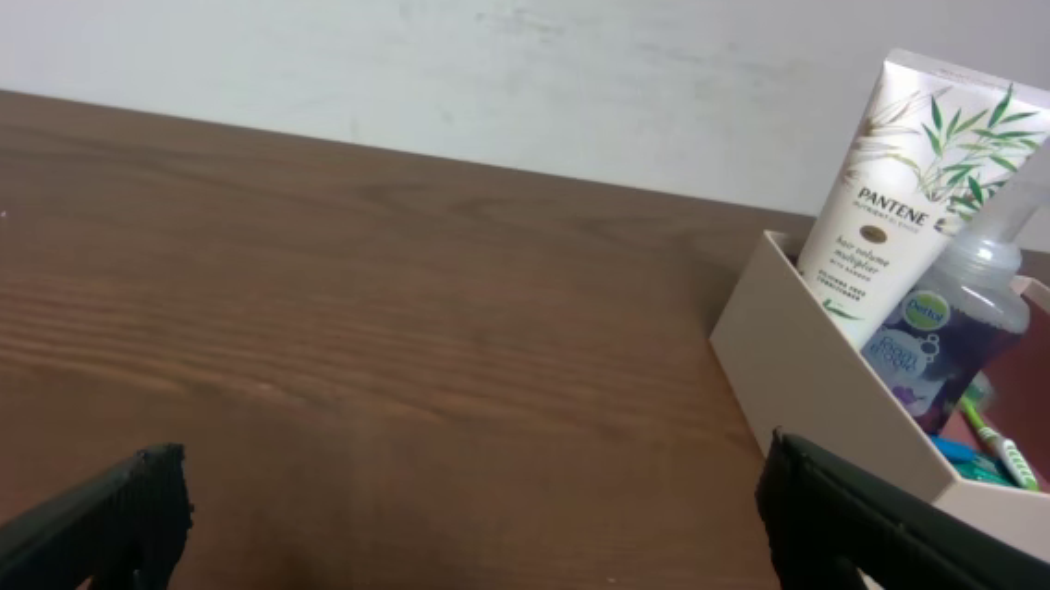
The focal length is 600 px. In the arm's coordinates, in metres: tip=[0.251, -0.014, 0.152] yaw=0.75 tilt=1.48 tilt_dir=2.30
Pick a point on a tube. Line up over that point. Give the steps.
Tube: at (952, 130)
Where the gripper would land: below the picture
Offset right in the picture ~ 0.232 m
Offset up in the picture ~ 0.208 m
Picture right, in the arm's axes = (cos(yaw), sin(yaw)) = (cos(0.75), sin(0.75)) = (0.732, 0.682)
Picture up, in the arm's axes = (-sin(yaw), cos(yaw)) = (-0.682, 0.732)
Move = offset right * picture right + offset up * picture up = 0.232 * (0.732, 0.682) + 0.208 * (-0.682, 0.732) = (0.028, 0.310) m
Goal = tip + move = (0.251, -0.014) + (0.028, 0.310) = (0.279, 0.296) m
Distance to move = sqrt(0.028**2 + 0.310**2) = 0.311 m
Lined up before the move (within 0.02 m)? 0.311 >= 0.02, so no
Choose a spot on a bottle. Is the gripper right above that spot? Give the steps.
Bottle: at (958, 320)
Where the gripper would land: below the picture
Offset right in the picture ~ 0.298 m
Offset up in the picture ~ 0.201 m
Picture right, in the arm's axes = (cos(yaw), sin(yaw)) = (cos(0.75), sin(0.75)) = (0.732, 0.682)
Picture up, in the arm's axes = (-sin(yaw), cos(yaw)) = (-0.682, 0.732)
Move = offset right * picture right + offset up * picture up = 0.298 * (0.732, 0.682) + 0.201 * (-0.682, 0.732) = (0.081, 0.350) m
Goal = tip + move = (0.251, -0.014) + (0.081, 0.350) = (0.332, 0.336) m
Distance to move = sqrt(0.081**2 + 0.350**2) = 0.359 m
Lined up (within 0.02 m)? 0.359 >= 0.02, so no
